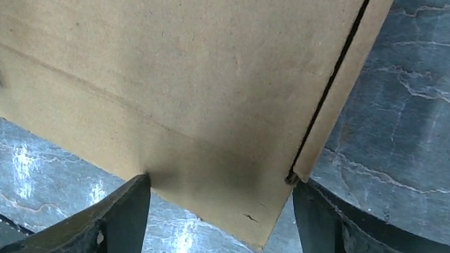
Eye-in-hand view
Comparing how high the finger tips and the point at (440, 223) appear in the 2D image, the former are higher.
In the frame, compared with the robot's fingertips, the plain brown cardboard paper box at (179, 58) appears higher.
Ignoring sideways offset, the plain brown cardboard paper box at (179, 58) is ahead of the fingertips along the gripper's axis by 0.4 inches.
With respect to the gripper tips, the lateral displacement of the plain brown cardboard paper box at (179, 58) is 0.5 inches to the left.
